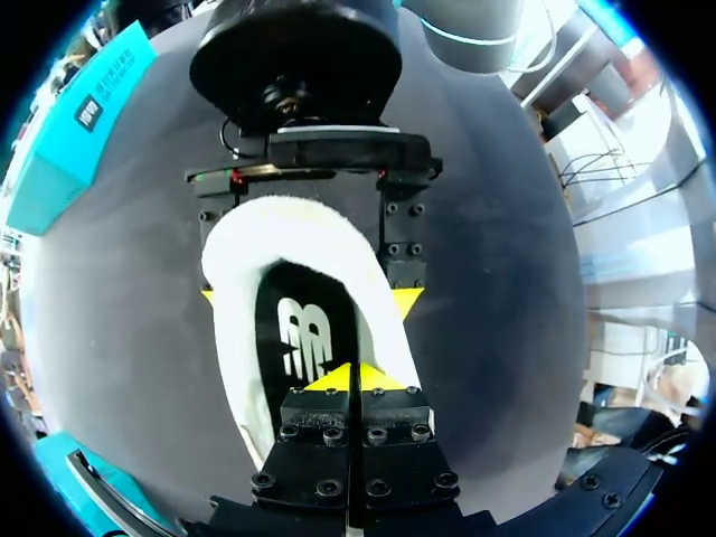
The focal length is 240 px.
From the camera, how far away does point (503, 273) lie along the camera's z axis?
0.613 ft

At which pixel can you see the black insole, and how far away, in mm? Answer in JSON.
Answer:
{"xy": [301, 336], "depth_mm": 128}

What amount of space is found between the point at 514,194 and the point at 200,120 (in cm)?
34.8

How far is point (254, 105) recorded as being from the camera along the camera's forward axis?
72 millimetres

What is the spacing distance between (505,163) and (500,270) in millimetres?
124

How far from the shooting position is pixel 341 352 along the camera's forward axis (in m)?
0.130

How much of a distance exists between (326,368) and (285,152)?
4.52 inches

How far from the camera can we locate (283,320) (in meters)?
0.125

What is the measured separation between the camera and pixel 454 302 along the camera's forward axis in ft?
0.585

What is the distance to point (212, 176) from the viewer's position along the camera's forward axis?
99mm

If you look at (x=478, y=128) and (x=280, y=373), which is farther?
(x=478, y=128)

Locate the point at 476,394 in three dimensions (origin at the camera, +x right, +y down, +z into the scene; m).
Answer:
(0.107, 0.107, 0.172)

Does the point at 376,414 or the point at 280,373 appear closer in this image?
the point at 376,414

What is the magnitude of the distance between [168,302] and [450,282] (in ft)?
0.778

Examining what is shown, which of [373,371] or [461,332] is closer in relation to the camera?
[373,371]

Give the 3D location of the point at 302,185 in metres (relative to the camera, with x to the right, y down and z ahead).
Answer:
(-0.043, -0.071, 0.177)

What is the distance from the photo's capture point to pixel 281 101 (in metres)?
0.073

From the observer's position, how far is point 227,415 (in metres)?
0.148
